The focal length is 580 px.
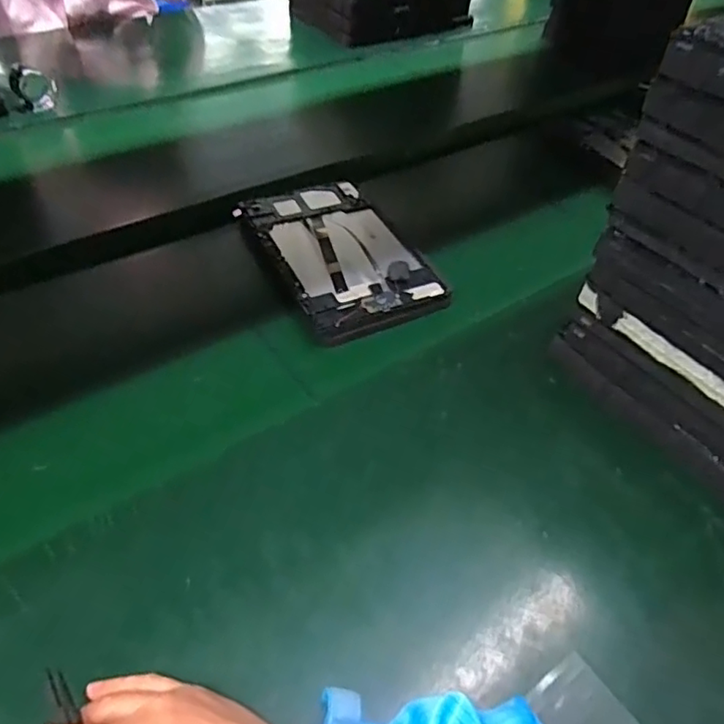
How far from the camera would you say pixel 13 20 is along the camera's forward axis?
3.299 feet

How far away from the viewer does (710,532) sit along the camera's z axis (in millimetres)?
450

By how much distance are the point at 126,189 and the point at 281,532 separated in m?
0.753

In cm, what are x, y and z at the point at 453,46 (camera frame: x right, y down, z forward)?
(18.2, -62.5, 114.8)

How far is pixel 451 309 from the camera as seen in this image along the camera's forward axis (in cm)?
62.3

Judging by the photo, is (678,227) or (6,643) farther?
(678,227)

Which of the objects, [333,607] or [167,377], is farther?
[167,377]

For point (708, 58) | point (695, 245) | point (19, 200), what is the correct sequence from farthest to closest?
point (19, 200) > point (695, 245) > point (708, 58)

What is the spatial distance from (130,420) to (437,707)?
33.9 cm

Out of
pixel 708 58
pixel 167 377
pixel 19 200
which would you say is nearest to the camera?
pixel 708 58

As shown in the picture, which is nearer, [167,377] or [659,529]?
[659,529]

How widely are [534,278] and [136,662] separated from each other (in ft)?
1.735

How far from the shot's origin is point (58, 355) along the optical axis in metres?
0.610

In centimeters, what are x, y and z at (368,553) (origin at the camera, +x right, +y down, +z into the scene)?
(0.5, 14.1, 42.8)

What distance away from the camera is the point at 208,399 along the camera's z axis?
0.519 m

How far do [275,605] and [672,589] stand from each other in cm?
28.8

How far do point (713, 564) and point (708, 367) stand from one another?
0.484 feet

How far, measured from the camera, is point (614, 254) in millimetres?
470

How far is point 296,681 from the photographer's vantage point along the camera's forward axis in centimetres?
36.3

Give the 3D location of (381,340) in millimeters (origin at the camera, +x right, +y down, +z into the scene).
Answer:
(20, -22, 589)

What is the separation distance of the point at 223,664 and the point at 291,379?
0.806 ft

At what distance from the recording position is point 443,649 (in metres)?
0.383

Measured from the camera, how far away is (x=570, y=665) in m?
0.381
